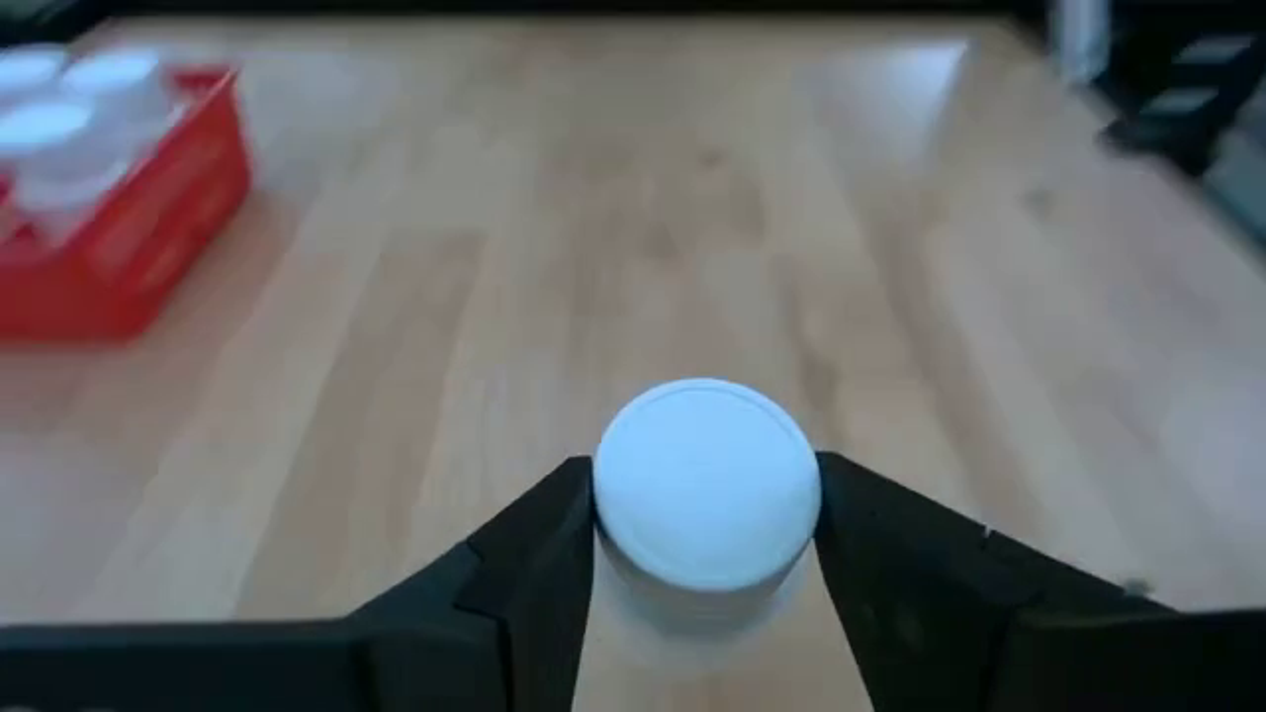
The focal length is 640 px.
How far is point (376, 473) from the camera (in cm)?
22.2
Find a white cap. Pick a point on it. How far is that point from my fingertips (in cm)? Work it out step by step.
Where the fingertips would meet: pixel (697, 475), depth ≈ 11.0 cm
White cap: pixel (707, 519), depth ≈ 9.2 cm
Forward = object depth - fingertip depth = 9.2 - 11.0 = -1.8 cm
Right of the fingertips ≈ 0.0 cm
Down from the fingertips ≈ 0.3 cm
Total distance = √(forward² + right² + down²) = √((-1.8)² + 0.0² + 0.3²) = 1.8 cm
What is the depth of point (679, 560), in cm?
8.9
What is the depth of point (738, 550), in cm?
8.9
